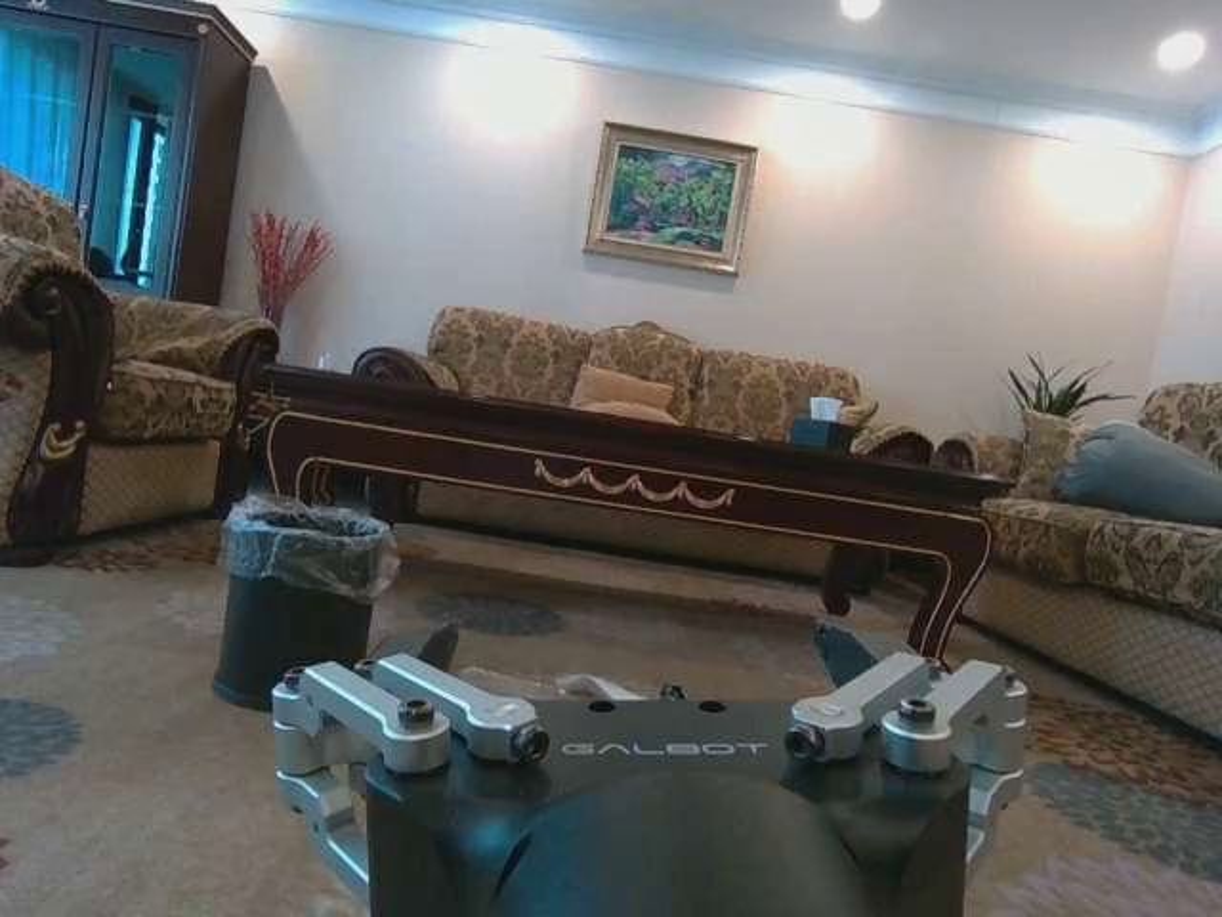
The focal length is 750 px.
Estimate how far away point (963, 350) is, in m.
3.824
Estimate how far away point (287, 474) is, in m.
1.697
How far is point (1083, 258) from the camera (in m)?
3.818
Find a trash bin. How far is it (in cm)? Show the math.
Position in the image: (308, 568)
Opposite edges: (228, 599), (370, 617)
Apparent size = sqrt((370 - 228)^2 + (617 - 599)^2) = 143 px
True size ≈ 20.5 cm
Distance = focal length * true size / apparent size = 750 * 20.5 / 143 = 107.5 cm
